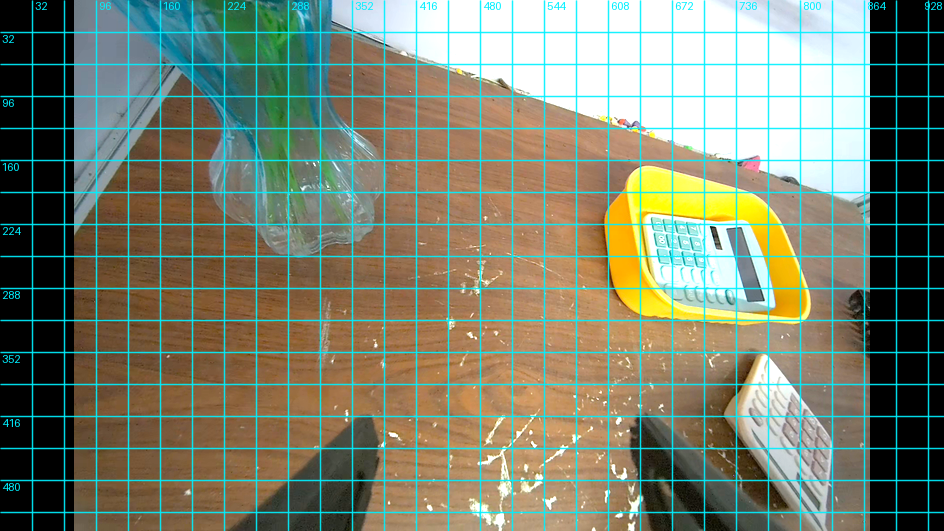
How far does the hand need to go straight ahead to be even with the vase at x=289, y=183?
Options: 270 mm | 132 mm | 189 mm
132 mm

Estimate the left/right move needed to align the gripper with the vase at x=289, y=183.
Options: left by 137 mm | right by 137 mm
left by 137 mm

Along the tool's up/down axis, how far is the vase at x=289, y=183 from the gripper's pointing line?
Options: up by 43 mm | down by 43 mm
up by 43 mm

